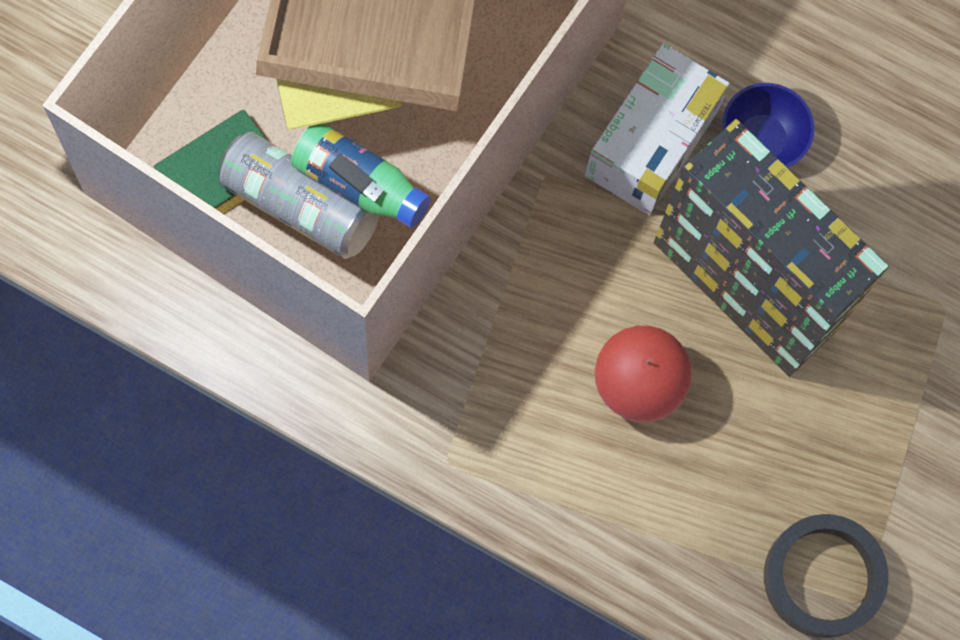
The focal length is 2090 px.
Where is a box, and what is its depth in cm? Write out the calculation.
Pixel: (656, 129)
Edge pixels: (613, 193), (698, 64)
Apparent size = √((698 - 613)² + (193 - 64)²) = 154 px
Physical size ≈ 13.2 cm
Distance = focal length × physical size / apparent size = 2090 × 13.2 / 154 = 179.1 cm
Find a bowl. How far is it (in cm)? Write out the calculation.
Pixel: (774, 119)
Edge pixels: (733, 96), (812, 141)
Apparent size = √((812 - 733)² + (141 - 96)²) = 91 px
Physical size ≈ 8.0 cm
Distance = focal length × physical size / apparent size = 2090 × 8.0 / 91 = 183.7 cm
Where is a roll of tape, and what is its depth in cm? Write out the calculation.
Pixel: (867, 554)
Edge pixels: (770, 603), (881, 548)
Apparent size = √((881 - 770)² + (603 - 548)²) = 124 px
Physical size ≈ 10.5 cm
Distance = focal length × physical size / apparent size = 2090 × 10.5 / 124 = 177.0 cm
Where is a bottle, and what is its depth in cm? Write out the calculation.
Pixel: (382, 173)
Edge pixels: (348, 199), (375, 154)
Apparent size = √((375 - 348)² + (199 - 154)²) = 52 px
Physical size ≈ 4.3 cm
Distance = focal length × physical size / apparent size = 2090 × 4.3 / 52 = 172.8 cm
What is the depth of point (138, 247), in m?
1.812
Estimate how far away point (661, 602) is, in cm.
175.1
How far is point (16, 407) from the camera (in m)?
2.383
